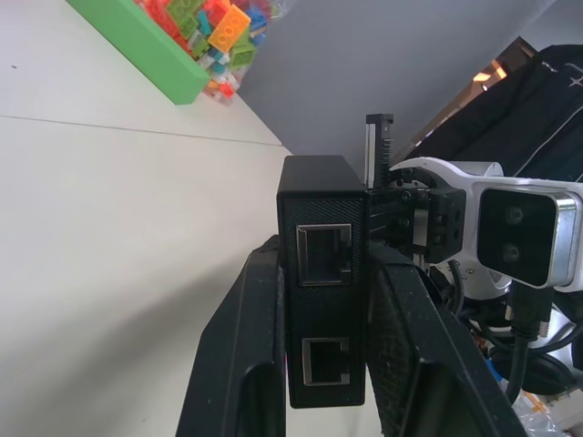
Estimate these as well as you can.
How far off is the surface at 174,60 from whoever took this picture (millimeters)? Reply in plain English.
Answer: The surface at 174,60 has a depth from the camera of 439 millimeters.
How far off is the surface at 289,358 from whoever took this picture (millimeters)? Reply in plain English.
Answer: The surface at 289,358 has a depth from the camera of 87 millimeters.
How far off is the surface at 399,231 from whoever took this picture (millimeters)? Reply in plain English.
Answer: The surface at 399,231 has a depth from the camera of 172 millimeters.
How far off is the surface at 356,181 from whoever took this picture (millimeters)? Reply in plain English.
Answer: The surface at 356,181 has a depth from the camera of 86 millimeters.
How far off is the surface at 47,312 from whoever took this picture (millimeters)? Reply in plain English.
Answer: The surface at 47,312 has a depth from the camera of 178 millimeters.
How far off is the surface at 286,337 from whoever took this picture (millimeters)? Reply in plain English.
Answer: The surface at 286,337 has a depth from the camera of 85 millimeters.
